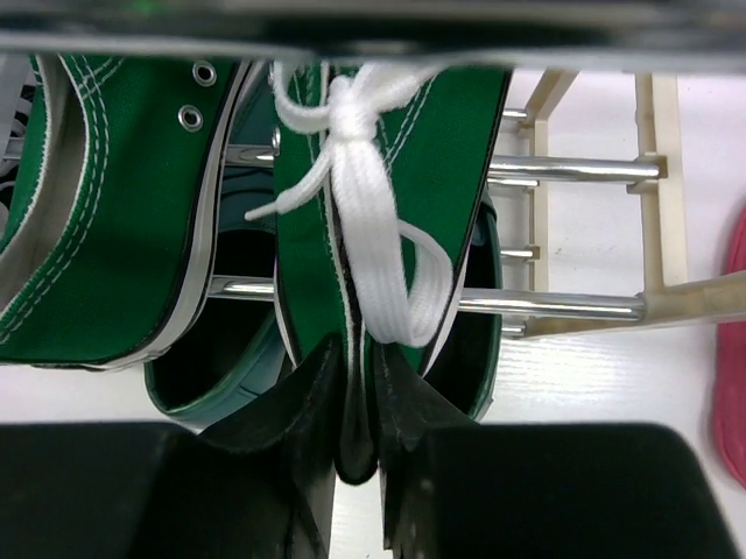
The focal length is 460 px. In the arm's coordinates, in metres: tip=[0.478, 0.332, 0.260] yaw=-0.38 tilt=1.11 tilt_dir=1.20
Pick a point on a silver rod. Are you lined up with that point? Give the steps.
Silver rod: pixel (487, 302)
Spot straight below the gripper: (359, 342)
Gap right in the image ≈ 0.050 m
Gap up in the image ≈ 0.020 m
Image right, in the arm's axes = (cos(yaw), sin(yaw)) = (cos(-0.38), sin(-0.38)) = (0.929, -0.371)
Image up, in the arm's axes = (-sin(yaw), cos(yaw)) = (0.371, 0.929)
Move = gap right · image right + gap up · image up = 0.050 · (0.929, -0.371) + 0.020 · (0.371, 0.929) = (0.054, 0.000) m
New position = tip + move = (0.478, 0.332) + (0.054, 0.000) = (0.532, 0.332) m
Distance to move = √(0.054² + 0.000²) = 0.054 m
Lined up (within 0.02 m)? 0.054 ≥ 0.02, so no
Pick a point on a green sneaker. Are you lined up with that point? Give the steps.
Green sneaker: pixel (107, 241)
Spot straight below the gripper: (359, 342)
Gap right in the image ≈ -0.073 m
Gap up in the image ≈ 0.028 m
Image right, in the arm's axes = (cos(yaw), sin(yaw)) = (cos(-0.38), sin(-0.38)) = (0.929, -0.371)
Image up, in the arm's axes = (-sin(yaw), cos(yaw)) = (0.371, 0.929)
Move = gap right · image right + gap up · image up = -0.073 · (0.929, -0.371) + 0.028 · (0.371, 0.929) = (-0.057, 0.053) m
New position = tip + move = (0.478, 0.332) + (-0.057, 0.053) = (0.421, 0.385) m
Distance to move = √((-0.057)² + 0.053²) = 0.078 m
Lined up (within 0.02 m)? 0.078 ≥ 0.02, so no
